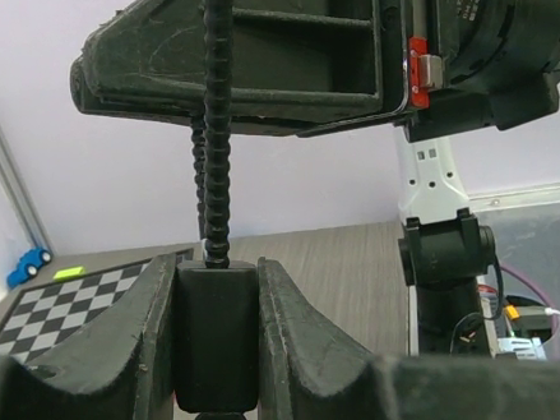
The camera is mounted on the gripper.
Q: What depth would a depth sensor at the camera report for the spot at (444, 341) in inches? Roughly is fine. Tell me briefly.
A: It's 24 inches away.
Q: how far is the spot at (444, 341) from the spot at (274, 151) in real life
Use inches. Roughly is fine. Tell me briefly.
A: Just about 17 inches.
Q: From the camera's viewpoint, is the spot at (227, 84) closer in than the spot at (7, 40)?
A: Yes.
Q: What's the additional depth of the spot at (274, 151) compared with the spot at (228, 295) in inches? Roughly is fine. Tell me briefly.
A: About 31 inches.
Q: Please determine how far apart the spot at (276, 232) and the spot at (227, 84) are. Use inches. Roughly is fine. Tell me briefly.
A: About 34 inches, straight-line.
